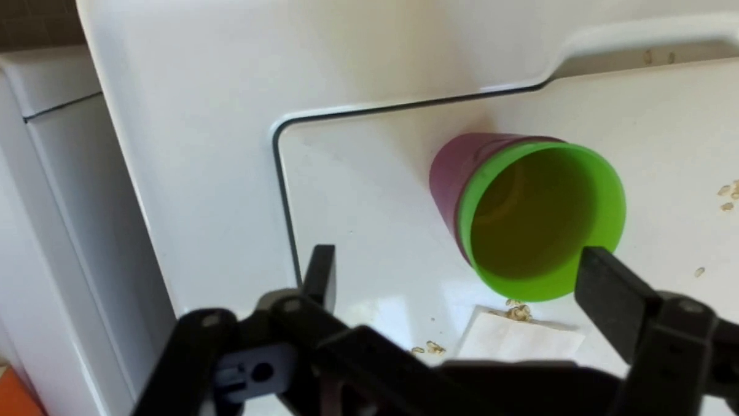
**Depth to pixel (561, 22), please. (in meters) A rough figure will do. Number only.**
0.28

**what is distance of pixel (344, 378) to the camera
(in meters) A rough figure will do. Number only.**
0.09

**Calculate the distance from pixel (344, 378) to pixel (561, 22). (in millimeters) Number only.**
270

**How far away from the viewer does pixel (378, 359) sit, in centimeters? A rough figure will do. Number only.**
9

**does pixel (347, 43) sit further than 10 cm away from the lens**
yes

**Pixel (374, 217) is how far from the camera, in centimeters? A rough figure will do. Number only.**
30

